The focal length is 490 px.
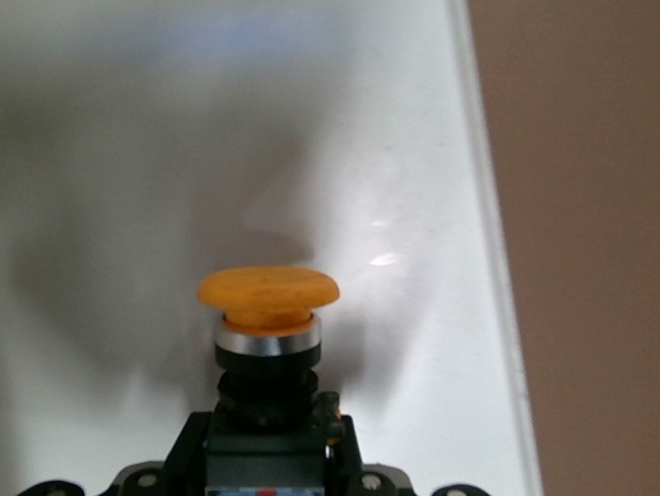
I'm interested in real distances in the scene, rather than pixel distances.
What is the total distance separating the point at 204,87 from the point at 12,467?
15.7 centimetres

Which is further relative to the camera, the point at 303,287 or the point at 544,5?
the point at 544,5

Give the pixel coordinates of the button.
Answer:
[268,327]

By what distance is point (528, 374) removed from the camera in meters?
0.19

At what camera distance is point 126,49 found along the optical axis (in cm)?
16.5

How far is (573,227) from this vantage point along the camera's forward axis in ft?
0.62

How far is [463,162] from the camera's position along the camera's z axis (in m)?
0.18

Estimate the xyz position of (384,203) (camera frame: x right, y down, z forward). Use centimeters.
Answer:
(1.9, -1.6, 18.0)

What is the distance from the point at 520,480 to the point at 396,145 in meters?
0.14

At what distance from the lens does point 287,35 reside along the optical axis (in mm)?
170

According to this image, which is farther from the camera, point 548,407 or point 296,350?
point 548,407

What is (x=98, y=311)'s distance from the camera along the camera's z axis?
0.17 m

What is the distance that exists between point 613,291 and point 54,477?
22.5 centimetres

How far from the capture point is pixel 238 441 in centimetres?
13.7

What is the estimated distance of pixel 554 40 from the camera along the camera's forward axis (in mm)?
181

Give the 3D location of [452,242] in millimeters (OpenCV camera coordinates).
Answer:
(45, -2, 184)

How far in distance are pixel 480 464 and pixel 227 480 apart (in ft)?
0.36
